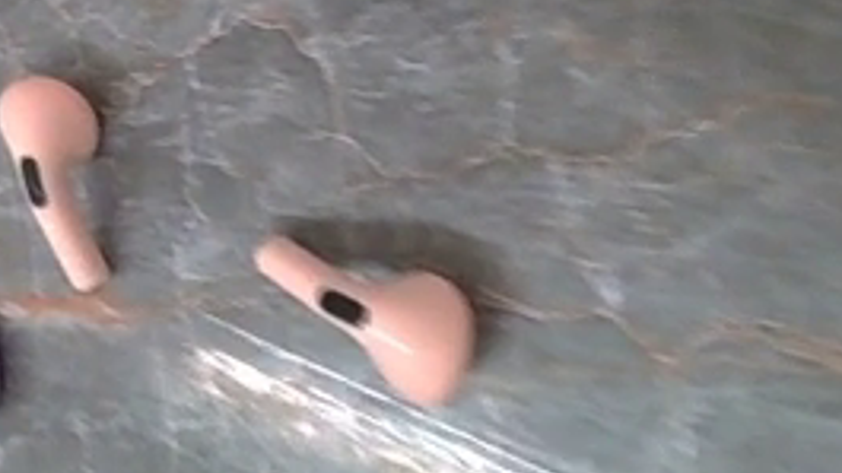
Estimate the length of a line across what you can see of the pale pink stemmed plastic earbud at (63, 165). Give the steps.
Actual size ≈ 3.2 cm
Endpoints: (29, 76), (107, 277)
Size in pixels = √((107 - 29)² + (277 - 76)²) = 216 px
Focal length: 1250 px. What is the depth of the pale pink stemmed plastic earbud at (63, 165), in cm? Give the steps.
Distance = focal length × actual size / size in pixels = 1250 × 3.2 / 216 = 18.5 cm
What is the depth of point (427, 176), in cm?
15.9
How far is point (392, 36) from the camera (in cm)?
15.9
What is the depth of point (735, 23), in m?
0.136
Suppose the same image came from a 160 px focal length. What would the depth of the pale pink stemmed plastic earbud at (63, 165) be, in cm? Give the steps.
Distance = focal length × actual size / size in pixels = 160 × 3.2 / 216 = 2.4 cm
